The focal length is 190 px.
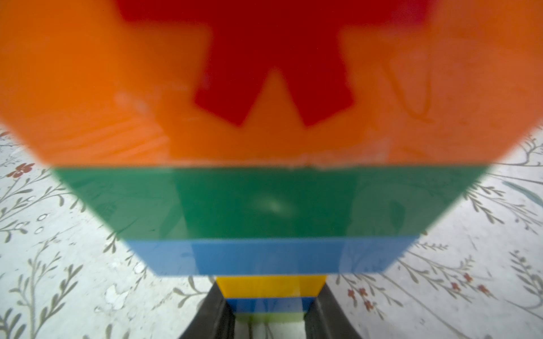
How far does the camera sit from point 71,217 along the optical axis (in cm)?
13.9

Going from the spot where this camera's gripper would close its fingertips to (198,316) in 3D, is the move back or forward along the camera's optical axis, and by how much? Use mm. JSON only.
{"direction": "back", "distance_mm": 31}

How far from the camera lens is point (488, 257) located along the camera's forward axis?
0.109 metres

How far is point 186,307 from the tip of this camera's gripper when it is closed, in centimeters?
4.7

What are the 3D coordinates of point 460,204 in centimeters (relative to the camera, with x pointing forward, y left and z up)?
(13.4, -13.5, -2.5)

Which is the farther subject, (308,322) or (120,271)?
(120,271)

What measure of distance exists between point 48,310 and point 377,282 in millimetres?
175

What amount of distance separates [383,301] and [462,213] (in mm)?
87

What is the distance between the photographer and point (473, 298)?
96mm

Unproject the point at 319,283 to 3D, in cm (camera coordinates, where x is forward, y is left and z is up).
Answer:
(6.9, -1.8, -4.0)

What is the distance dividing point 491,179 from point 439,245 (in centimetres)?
8.5

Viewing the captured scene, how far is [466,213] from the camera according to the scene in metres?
0.129

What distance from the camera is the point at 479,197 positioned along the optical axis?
0.138m

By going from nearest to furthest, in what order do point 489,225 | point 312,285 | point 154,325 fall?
point 312,285 < point 154,325 < point 489,225

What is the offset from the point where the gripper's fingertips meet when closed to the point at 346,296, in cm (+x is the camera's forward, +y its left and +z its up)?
(0.3, -3.9, -1.3)

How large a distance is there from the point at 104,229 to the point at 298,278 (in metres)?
0.140

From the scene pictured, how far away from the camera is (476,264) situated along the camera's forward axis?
10.7 cm

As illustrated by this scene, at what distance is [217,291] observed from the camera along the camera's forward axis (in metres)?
0.075

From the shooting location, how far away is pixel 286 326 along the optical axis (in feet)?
0.299

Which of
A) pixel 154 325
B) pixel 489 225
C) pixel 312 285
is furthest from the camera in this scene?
pixel 489 225

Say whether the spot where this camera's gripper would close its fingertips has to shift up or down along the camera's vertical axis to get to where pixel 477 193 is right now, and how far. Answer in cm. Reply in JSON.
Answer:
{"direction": "up", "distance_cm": 3.1}

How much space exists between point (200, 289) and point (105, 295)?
0.170 feet

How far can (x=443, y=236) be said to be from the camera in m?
0.118

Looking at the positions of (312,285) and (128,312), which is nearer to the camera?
(312,285)

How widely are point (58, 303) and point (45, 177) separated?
125mm

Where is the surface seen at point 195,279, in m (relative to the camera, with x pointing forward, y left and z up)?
(0.107, 0.042, -0.060)
